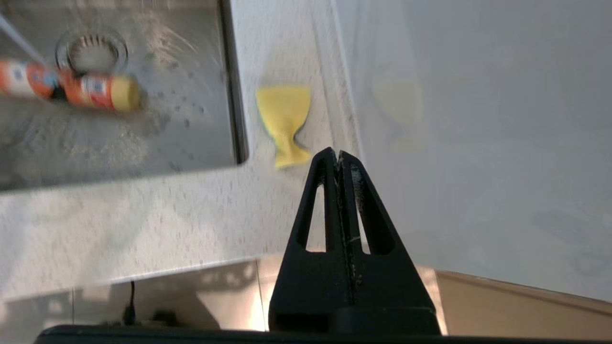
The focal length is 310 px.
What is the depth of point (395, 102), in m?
0.247
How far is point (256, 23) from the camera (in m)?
0.397
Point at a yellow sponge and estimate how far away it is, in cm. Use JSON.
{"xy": [284, 121], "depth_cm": 35.1}
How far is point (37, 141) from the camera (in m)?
0.534
